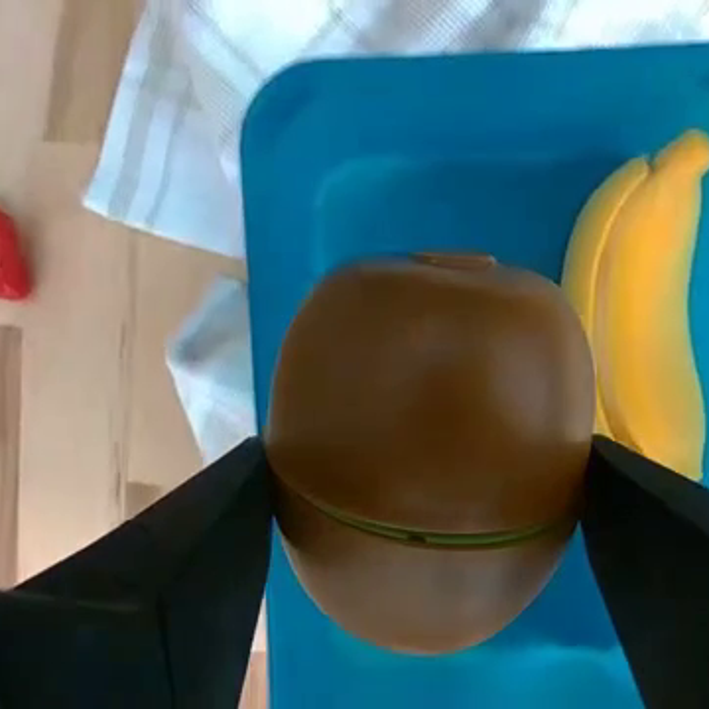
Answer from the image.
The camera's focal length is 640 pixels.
- Suppose the camera sits at the origin with axes x right, y down, z forward. Where, in cm, is the teal tupperware?
= (4.1, -6.6, 17.6)
- What is the position of the yellow banana expressed in the camera frame? Axes: x right, y down, z forward. Answer in cm.
= (7.3, -1.6, 17.4)
